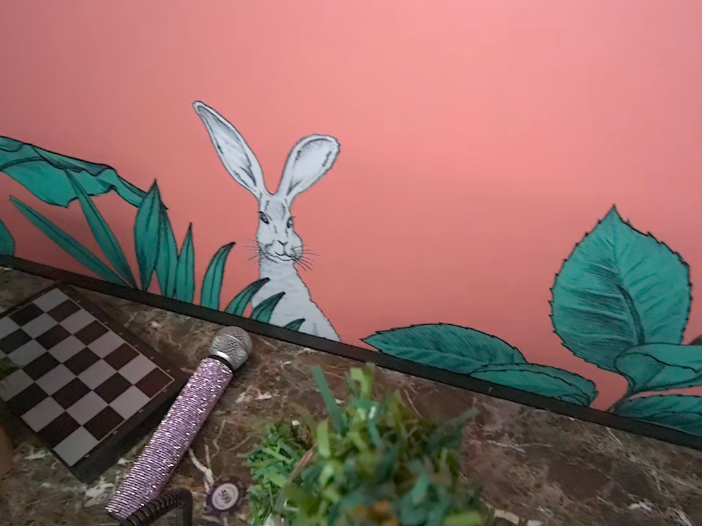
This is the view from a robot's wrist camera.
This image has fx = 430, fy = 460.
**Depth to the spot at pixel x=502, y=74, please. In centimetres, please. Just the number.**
38.7

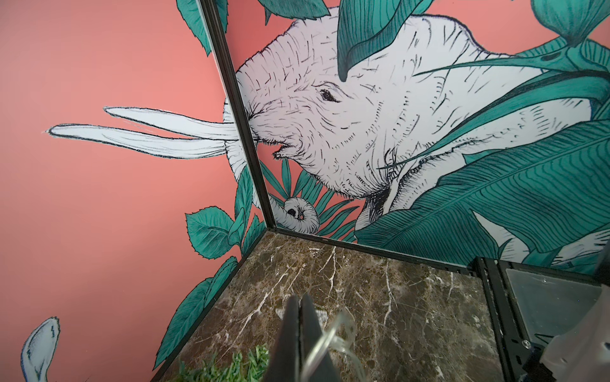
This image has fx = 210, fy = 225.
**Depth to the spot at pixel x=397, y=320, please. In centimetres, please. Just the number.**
53.5

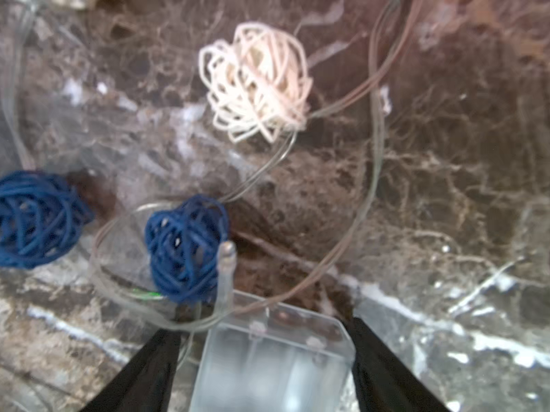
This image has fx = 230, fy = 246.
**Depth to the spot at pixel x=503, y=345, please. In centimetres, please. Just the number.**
10.3

